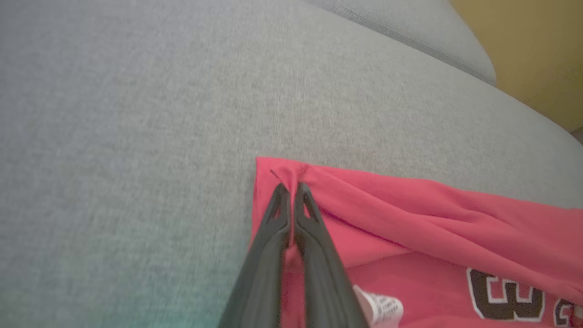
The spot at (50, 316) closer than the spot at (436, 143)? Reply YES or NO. YES
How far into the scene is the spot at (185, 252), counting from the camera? approx. 3.9 inches
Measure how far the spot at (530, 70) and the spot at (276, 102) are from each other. approx. 31.1 inches
